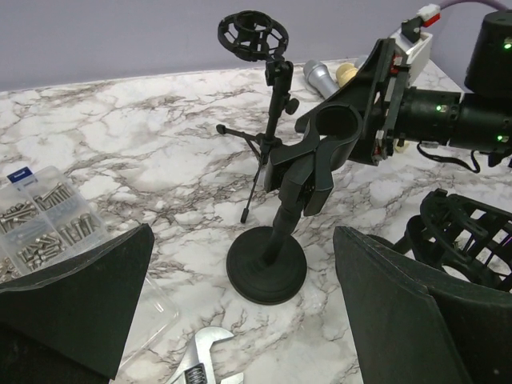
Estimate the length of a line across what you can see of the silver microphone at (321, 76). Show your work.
True size ≈ 4.2 cm
Endpoints: (312, 86), (327, 71)
Size in the image = √((327 - 312)² + (86 - 71)²) = 21 px
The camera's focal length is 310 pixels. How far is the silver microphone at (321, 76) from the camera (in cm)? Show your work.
Distance = focal length × true size / size in the image = 310 × 4.2 / 21 = 62.0 cm
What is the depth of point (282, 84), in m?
0.39
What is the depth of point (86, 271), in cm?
9.5
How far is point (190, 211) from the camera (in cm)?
46.2
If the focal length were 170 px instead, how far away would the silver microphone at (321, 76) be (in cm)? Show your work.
Distance = focal length × true size / size in the image = 170 × 4.2 / 21 = 34.0 cm
